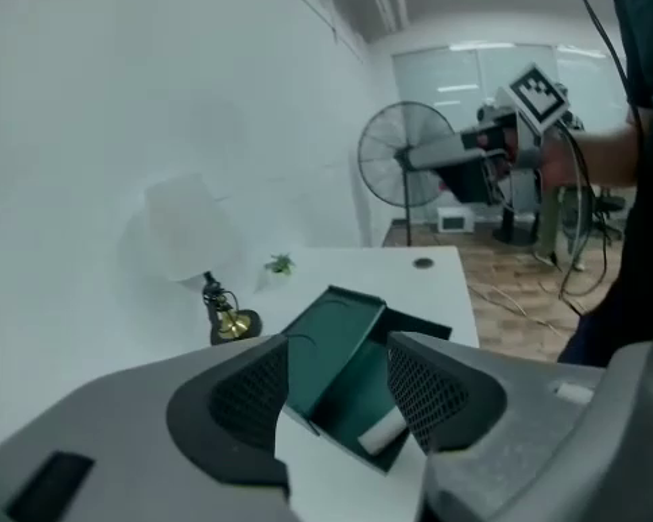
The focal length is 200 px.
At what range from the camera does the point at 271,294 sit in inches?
25.07

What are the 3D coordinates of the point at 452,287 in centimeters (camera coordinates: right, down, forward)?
(31.4, 7.6, 46.2)

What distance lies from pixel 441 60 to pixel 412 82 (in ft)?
1.703

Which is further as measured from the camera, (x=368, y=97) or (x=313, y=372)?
(x=368, y=97)

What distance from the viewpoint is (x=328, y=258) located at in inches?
30.28

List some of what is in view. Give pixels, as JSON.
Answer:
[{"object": "roll", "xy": [383, 430]}]

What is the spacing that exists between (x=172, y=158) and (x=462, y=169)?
0.574 metres

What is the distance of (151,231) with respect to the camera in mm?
312

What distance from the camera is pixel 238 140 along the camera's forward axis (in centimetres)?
54.0

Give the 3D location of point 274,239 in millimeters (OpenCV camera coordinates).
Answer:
(-190, -76, 732)

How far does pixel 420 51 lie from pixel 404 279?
10.059 feet

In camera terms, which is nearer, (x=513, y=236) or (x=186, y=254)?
(x=186, y=254)

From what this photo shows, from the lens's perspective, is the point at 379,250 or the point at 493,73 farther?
the point at 493,73

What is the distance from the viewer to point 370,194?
1.831 meters

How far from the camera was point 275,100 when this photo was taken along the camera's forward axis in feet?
2.121

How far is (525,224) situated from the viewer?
1.855 m

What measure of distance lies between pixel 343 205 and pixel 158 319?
3.669 feet

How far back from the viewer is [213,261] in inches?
14.47
